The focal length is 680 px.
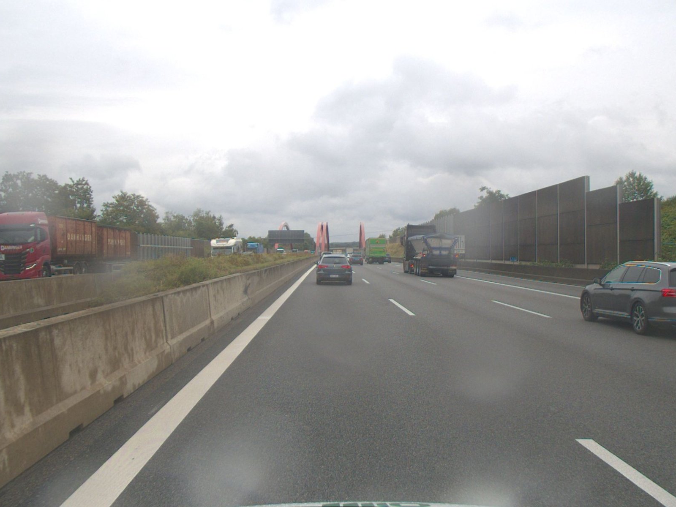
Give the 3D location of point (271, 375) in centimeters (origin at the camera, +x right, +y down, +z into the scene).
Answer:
(-83, 146, 854)

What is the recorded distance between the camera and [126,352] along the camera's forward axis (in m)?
7.17

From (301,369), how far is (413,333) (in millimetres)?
4647

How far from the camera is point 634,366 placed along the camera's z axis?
9.59 meters

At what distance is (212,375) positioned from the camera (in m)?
8.53

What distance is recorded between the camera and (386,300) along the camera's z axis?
74.1 feet

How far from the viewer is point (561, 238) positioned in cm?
4684

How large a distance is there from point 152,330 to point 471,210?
2733 inches

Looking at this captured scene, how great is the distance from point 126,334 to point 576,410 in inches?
186

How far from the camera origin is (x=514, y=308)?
64.6 feet

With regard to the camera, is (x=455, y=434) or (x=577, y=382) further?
(x=577, y=382)

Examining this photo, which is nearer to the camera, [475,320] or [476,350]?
[476,350]

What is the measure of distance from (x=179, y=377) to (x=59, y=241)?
34.5 m

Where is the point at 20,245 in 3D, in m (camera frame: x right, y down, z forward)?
(-17.58, -0.41, 37.78)

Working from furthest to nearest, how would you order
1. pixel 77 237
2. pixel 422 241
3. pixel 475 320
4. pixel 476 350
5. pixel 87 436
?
pixel 422 241
pixel 77 237
pixel 475 320
pixel 476 350
pixel 87 436

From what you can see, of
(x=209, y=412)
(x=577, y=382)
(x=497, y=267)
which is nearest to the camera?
(x=209, y=412)

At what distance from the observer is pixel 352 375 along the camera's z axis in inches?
343

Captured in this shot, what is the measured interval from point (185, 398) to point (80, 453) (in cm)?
189

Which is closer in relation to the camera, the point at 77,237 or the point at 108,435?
the point at 108,435

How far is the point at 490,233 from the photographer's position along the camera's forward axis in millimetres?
67546

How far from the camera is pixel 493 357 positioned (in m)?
10.3

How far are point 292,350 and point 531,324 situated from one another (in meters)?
6.78

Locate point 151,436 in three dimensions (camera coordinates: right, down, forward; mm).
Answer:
(-1557, 1460, 5726)
